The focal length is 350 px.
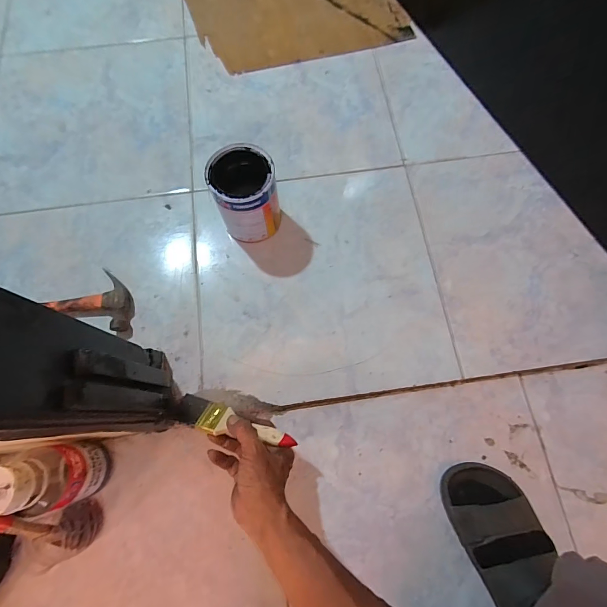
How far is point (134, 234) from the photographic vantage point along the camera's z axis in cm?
61.5

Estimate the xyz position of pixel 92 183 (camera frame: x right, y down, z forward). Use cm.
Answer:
(-38.3, -21.7, 64.0)

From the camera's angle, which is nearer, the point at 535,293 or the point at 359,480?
the point at 359,480

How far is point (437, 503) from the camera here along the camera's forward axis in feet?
1.63

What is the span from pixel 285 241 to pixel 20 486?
465 mm

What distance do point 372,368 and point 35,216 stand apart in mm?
635

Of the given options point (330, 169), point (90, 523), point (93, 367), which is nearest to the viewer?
point (93, 367)

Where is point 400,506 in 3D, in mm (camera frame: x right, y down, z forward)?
(135, 284, 493)

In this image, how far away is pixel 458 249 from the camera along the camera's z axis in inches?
23.78

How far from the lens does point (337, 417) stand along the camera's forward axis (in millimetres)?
537

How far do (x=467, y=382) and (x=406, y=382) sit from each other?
0.306ft

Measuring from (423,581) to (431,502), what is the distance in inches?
3.75

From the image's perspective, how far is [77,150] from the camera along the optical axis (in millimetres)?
665

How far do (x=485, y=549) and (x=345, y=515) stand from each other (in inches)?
6.96

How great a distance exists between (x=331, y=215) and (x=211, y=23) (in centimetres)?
53.1

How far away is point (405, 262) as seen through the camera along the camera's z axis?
1.973 ft

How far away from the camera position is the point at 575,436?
52.2 cm

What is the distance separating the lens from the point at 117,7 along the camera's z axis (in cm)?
78.5

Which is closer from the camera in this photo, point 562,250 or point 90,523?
point 90,523

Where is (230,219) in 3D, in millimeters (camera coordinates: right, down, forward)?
(-116, -134, 562)

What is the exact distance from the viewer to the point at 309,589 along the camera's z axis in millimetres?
342

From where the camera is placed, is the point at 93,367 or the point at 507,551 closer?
the point at 93,367

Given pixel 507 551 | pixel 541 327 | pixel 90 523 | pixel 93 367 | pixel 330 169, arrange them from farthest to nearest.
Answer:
pixel 330 169
pixel 541 327
pixel 90 523
pixel 507 551
pixel 93 367
